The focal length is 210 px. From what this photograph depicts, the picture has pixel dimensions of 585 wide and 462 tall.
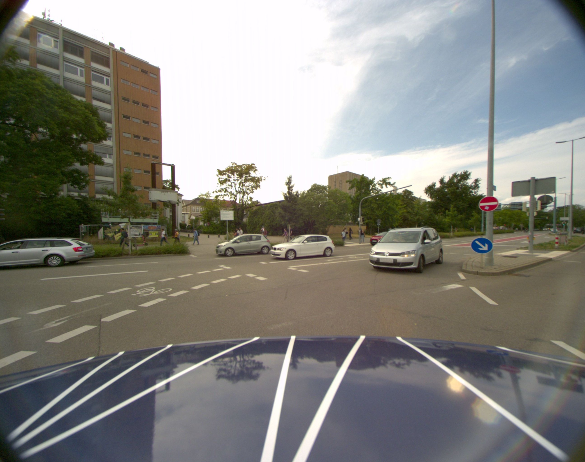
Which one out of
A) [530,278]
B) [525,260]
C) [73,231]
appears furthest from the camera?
[73,231]

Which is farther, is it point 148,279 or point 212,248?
point 212,248

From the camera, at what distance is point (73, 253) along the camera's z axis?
10.5m

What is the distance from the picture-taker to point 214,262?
12064 millimetres

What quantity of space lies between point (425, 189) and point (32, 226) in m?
86.3

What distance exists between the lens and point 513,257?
10.4 m

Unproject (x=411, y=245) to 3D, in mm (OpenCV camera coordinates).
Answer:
(4545, 469, 7948)

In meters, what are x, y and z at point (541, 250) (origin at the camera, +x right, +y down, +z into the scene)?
(16.88, 1.15, 13.99)

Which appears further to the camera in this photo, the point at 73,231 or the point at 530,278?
the point at 73,231

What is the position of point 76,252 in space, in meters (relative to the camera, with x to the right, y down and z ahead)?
(-11.21, 0.98, 10.59)

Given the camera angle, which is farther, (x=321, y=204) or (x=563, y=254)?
(x=321, y=204)

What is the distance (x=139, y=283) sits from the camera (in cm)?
709

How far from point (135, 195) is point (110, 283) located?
33.0ft

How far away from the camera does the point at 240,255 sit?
1420 cm

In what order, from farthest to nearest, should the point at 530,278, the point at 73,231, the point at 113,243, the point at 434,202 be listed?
the point at 434,202 → the point at 73,231 → the point at 113,243 → the point at 530,278

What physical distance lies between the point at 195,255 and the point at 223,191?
31.8 meters

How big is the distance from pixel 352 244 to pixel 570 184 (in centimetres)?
2835

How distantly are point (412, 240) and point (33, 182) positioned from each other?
30.2 metres

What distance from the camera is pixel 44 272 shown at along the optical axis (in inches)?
376

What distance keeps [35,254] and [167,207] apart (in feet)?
215

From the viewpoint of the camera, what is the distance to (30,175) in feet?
60.4

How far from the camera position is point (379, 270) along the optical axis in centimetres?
837

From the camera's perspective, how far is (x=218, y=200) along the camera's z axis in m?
53.4
